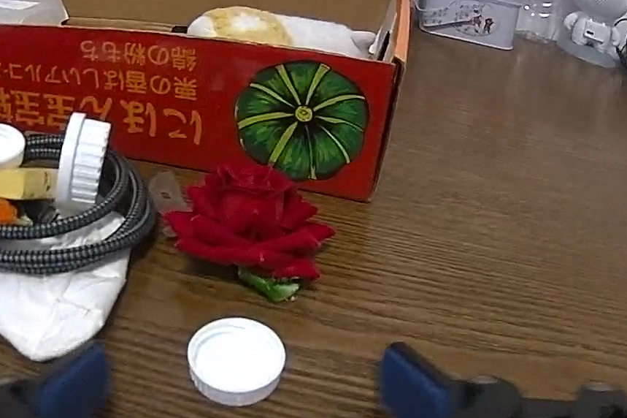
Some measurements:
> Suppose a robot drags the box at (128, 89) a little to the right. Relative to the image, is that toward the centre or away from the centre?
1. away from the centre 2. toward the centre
2
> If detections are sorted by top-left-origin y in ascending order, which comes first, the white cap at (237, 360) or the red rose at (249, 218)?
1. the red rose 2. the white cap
1
